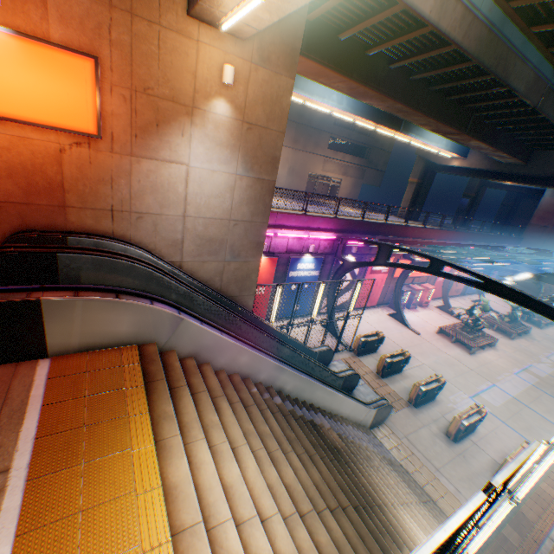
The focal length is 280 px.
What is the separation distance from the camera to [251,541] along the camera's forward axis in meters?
3.07

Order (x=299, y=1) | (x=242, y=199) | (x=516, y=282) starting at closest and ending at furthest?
(x=299, y=1)
(x=242, y=199)
(x=516, y=282)

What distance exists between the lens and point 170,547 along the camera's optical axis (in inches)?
99.1

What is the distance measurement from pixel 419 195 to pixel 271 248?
27.7 meters

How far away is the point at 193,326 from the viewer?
17.4 feet

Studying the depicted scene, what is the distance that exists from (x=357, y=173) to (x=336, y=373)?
126 feet

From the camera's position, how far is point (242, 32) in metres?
6.94

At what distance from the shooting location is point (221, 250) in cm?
978

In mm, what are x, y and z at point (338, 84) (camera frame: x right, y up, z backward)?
(3114, 9827, -14133)

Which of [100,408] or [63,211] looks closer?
[100,408]

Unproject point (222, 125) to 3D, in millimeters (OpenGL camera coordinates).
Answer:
(-1587, 4431, -8125)

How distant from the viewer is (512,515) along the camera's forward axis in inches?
383

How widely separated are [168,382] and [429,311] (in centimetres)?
2625

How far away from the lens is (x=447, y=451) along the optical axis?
458 inches

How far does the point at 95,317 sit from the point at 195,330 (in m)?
1.67

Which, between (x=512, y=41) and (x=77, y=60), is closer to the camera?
(x=77, y=60)

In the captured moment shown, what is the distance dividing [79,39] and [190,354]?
7.19 m

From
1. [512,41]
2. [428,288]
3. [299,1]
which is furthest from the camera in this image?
[428,288]

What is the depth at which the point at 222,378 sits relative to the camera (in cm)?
589

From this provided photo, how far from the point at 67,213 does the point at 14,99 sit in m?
2.48

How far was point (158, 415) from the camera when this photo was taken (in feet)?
12.2

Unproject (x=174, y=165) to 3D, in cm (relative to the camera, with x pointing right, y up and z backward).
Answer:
(-294, 319, -794)
